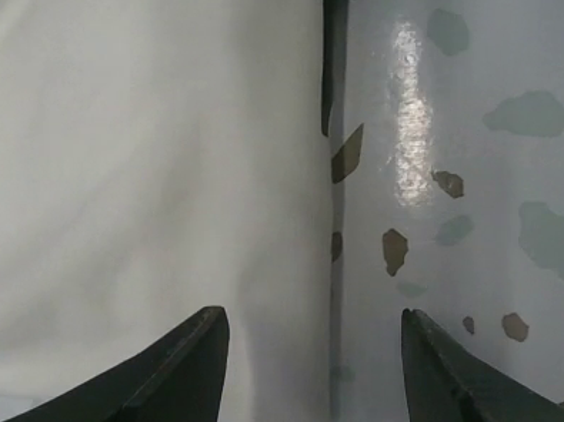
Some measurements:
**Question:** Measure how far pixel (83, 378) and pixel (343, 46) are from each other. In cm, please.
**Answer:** Around 14 centimeters.

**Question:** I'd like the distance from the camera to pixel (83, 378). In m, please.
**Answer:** Around 0.19 meters.

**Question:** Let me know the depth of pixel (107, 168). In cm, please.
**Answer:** Around 18 centimeters.

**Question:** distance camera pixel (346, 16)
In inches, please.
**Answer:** Around 6 inches.

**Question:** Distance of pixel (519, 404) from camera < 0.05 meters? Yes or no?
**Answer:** No.

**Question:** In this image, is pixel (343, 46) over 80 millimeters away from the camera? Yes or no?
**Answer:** Yes.

